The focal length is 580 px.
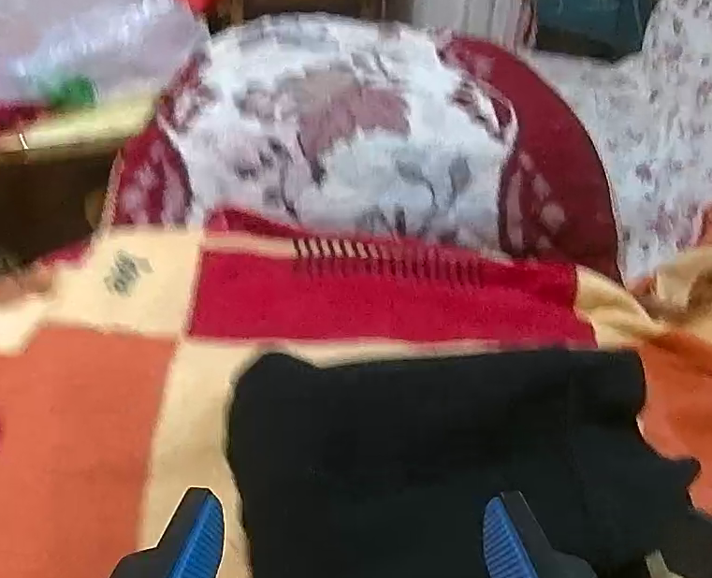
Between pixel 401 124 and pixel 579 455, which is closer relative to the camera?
pixel 579 455

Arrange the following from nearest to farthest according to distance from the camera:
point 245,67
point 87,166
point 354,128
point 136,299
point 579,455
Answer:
1. point 579,455
2. point 136,299
3. point 354,128
4. point 245,67
5. point 87,166

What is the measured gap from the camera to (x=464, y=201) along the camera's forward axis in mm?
538

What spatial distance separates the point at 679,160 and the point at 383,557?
0.604 metres

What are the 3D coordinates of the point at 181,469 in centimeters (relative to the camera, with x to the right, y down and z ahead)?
(-9.2, 9.4, 28.2)

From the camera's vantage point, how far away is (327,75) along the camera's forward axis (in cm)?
59.8

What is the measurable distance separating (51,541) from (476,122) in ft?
1.715

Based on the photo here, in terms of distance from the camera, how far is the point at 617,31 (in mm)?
935

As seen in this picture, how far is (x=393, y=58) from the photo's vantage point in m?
0.660

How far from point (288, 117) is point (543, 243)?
0.909ft

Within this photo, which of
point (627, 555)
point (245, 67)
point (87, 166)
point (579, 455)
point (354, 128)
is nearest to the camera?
point (627, 555)

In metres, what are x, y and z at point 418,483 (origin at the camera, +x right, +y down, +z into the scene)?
(0.027, 0.083, 0.238)

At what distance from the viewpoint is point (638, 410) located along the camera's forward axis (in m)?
0.278

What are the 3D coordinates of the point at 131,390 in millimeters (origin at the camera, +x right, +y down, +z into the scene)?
(-128, 55, 305)

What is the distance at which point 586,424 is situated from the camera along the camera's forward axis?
0.270 metres

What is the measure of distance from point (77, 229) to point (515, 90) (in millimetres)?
610

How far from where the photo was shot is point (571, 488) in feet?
0.793

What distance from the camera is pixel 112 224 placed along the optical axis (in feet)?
1.685

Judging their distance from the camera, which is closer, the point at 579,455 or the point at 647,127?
the point at 579,455

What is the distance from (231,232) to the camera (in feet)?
1.577

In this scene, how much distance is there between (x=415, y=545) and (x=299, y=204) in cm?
36.7
